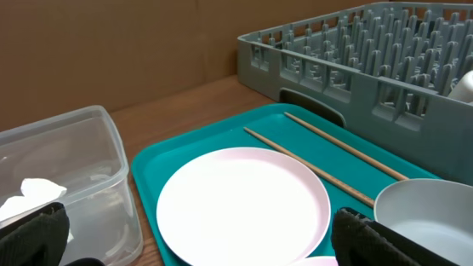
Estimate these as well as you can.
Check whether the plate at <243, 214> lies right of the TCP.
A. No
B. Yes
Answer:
B
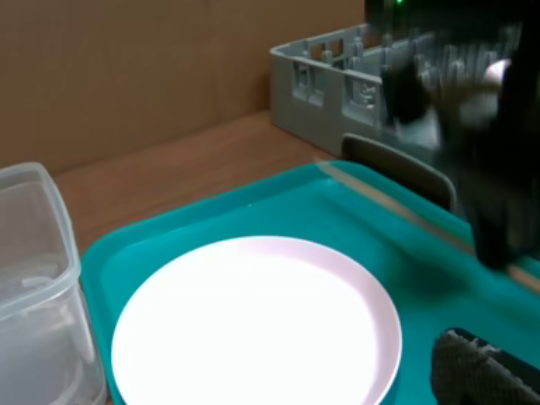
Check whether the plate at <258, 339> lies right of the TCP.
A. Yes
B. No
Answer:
A
